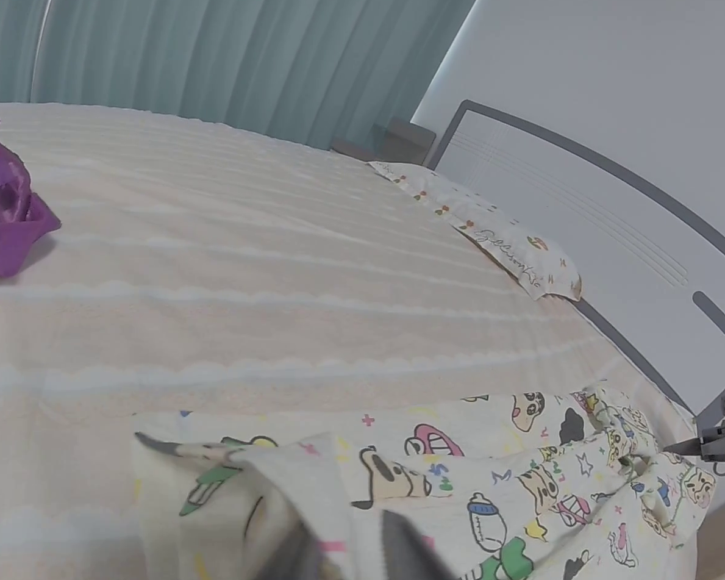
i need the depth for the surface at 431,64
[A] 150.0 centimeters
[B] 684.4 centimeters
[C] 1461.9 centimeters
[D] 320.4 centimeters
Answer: [A] 150.0 centimeters
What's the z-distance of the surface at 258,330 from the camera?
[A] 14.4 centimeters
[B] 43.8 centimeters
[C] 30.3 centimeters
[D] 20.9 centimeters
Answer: [D] 20.9 centimeters
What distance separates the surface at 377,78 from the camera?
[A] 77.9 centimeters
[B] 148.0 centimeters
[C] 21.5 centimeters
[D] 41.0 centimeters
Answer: [B] 148.0 centimeters
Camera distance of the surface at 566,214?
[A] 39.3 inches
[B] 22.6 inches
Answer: [A] 39.3 inches
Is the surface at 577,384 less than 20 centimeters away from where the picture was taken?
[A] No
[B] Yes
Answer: [A] No
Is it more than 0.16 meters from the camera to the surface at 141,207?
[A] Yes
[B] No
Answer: [A] Yes
